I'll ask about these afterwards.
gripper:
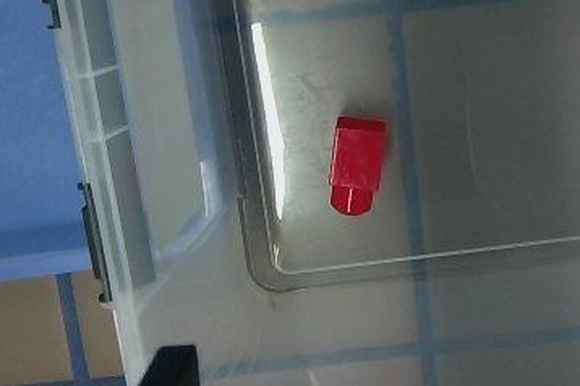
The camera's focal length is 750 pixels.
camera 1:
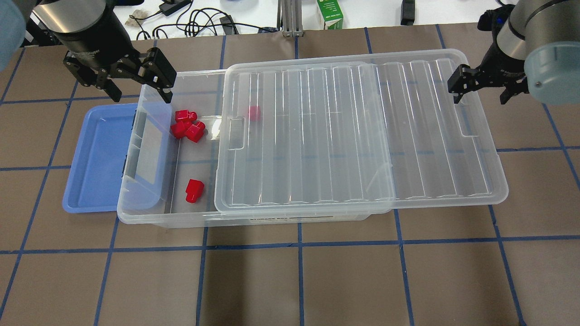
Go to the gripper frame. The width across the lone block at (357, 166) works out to 0.031 metres.
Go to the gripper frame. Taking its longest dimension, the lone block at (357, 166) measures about 0.061 metres.
